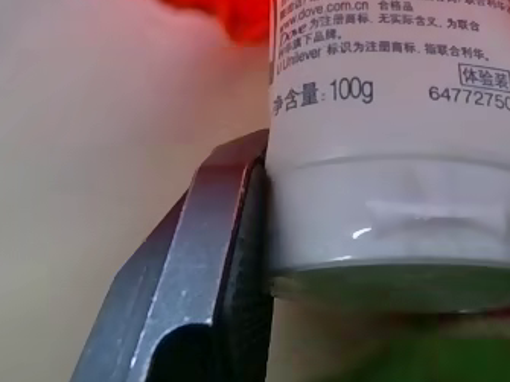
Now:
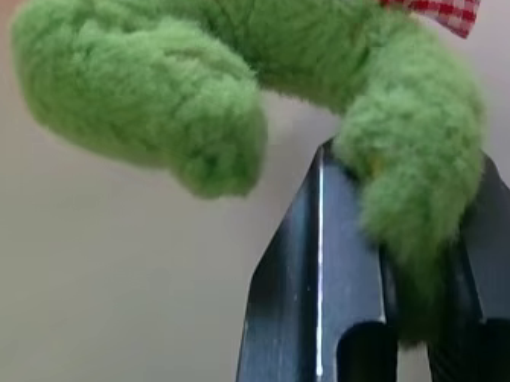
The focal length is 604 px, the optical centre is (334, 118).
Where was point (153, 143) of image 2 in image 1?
moved
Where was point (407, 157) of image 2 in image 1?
out of view
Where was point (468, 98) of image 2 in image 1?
out of view
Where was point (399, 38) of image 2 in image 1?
out of view
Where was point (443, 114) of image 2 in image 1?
out of view
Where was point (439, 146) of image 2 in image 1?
out of view
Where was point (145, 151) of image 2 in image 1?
out of view
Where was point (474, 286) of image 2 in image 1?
on the gripper
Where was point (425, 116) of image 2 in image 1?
out of view
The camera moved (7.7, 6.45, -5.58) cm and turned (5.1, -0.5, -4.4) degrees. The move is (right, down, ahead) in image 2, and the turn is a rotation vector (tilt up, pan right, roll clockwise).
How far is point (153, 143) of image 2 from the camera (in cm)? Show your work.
In image 1: it moved, so can't triangulate
Estimated depth ≈ 7.1 cm
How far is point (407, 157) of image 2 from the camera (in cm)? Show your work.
In image 1: out of view, so can't triangulate
Estimated depth ≈ 6.8 cm
